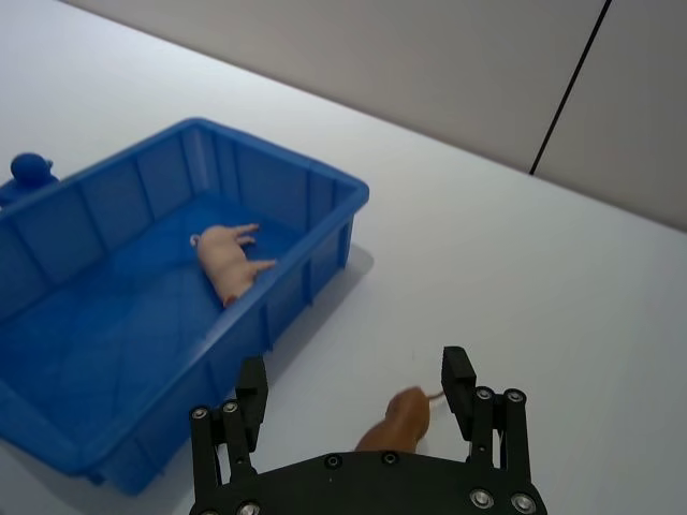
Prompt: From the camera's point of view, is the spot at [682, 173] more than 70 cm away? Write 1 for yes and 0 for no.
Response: 0

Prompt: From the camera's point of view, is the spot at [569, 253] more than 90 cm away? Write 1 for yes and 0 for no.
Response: 0

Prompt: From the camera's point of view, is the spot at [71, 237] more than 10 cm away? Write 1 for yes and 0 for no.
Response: 1

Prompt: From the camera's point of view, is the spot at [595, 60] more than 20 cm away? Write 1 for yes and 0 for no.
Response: 1

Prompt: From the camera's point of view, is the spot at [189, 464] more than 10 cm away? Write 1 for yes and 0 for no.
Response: 1

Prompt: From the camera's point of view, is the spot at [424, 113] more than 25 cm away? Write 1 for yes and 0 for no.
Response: 1

